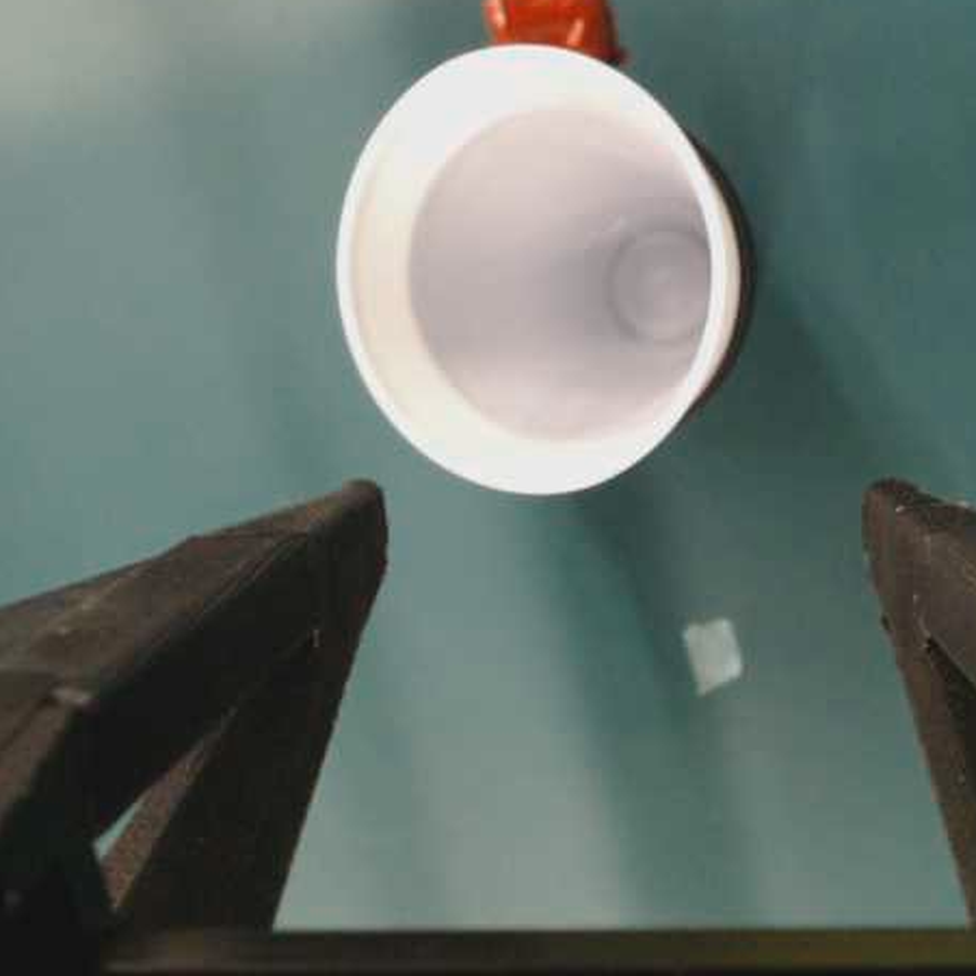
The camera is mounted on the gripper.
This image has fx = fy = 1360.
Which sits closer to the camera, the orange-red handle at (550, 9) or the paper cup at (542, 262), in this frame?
the orange-red handle

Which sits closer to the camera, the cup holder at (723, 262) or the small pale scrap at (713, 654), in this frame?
the cup holder

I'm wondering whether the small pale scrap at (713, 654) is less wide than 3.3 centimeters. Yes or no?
yes

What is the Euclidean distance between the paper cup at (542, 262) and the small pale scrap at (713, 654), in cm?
10.7 centimeters

